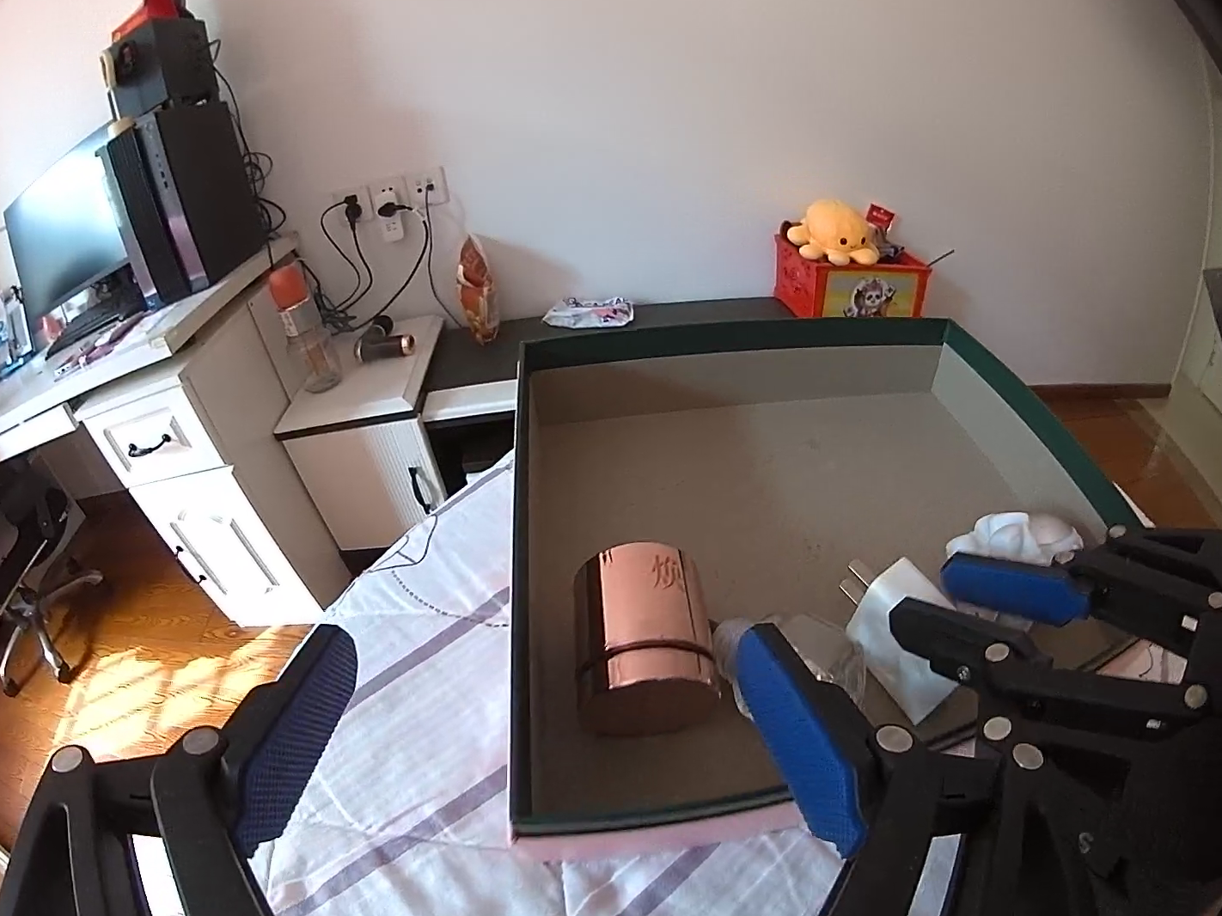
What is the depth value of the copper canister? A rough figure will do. 6 inches
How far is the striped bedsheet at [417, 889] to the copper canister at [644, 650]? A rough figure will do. 4 inches
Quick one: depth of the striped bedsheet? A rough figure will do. 5 inches
